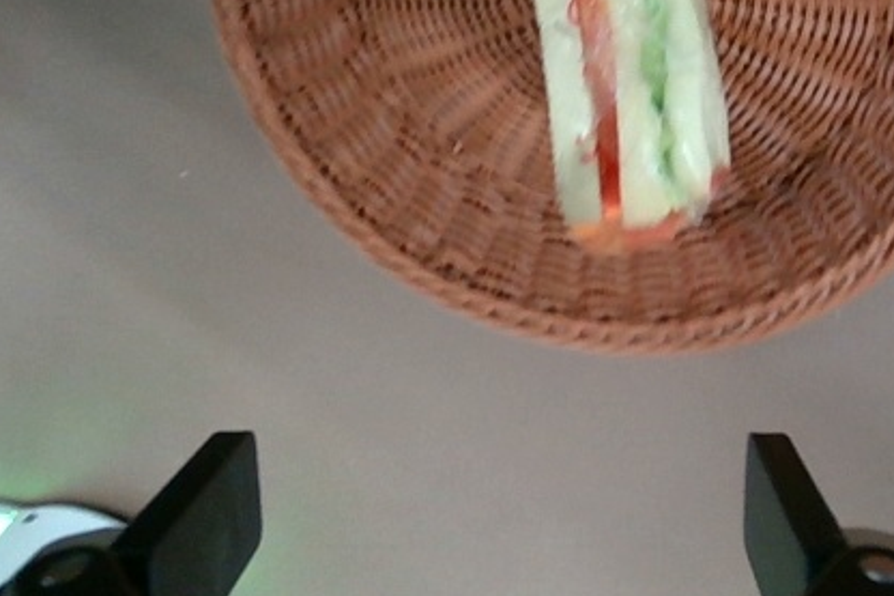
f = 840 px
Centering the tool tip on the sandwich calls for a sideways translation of 1.1 inches to the right.
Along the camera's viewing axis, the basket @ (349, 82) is 14.0 inches out.
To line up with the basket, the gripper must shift left.
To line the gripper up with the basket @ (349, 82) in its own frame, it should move 3.2 inches to the left and 2.3 inches up.
